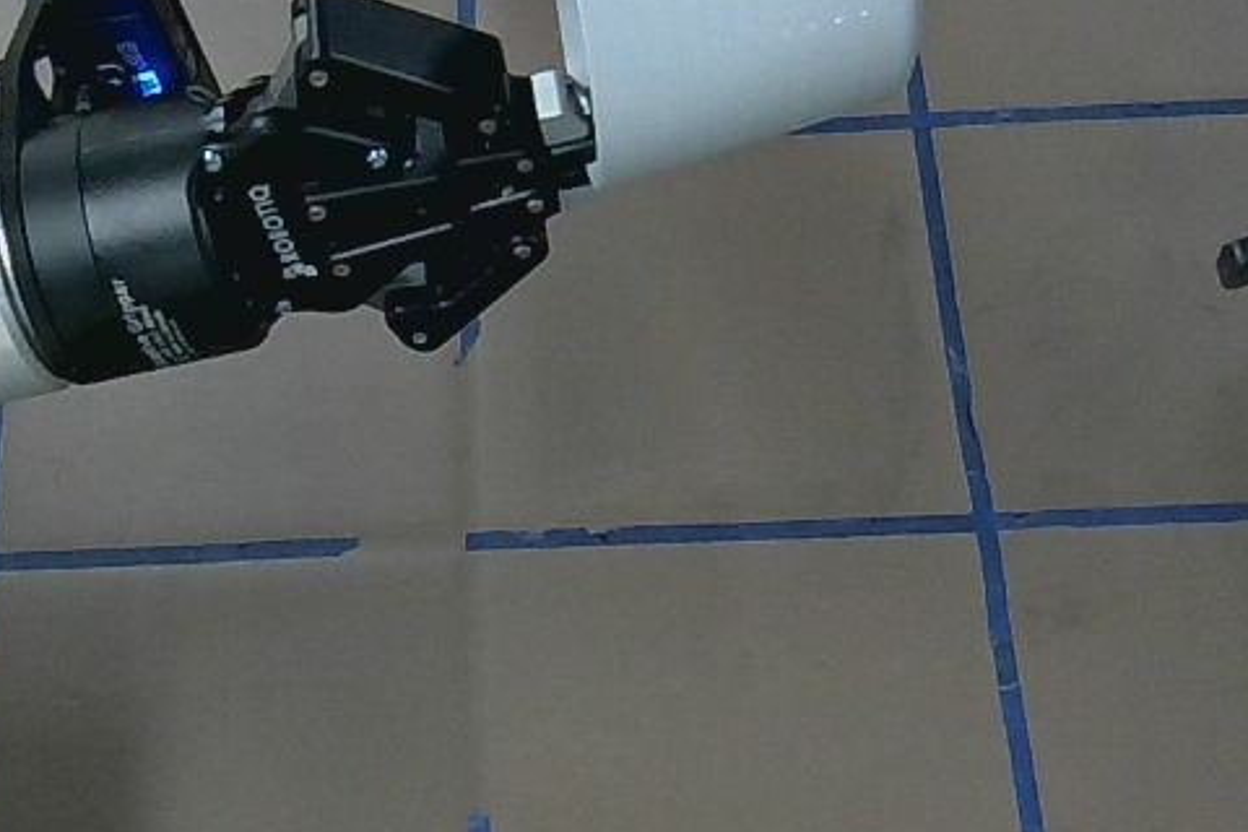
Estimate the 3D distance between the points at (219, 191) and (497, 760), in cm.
40.4
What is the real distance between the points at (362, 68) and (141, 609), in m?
0.461
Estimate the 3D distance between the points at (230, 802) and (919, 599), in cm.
33.8
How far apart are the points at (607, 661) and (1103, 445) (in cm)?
26.9
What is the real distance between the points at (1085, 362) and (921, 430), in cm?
9.1
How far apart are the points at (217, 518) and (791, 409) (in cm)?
29.0
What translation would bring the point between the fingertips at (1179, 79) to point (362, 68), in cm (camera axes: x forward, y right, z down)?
3.1, -19.2, -1.1
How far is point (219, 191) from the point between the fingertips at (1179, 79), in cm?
24.1
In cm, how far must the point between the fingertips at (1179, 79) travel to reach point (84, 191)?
27.4
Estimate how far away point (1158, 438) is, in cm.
88.8
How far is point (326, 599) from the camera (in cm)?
87.3
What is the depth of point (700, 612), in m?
0.863
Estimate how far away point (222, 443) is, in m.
0.912
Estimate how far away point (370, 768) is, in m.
0.839
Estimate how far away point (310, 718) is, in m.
0.850
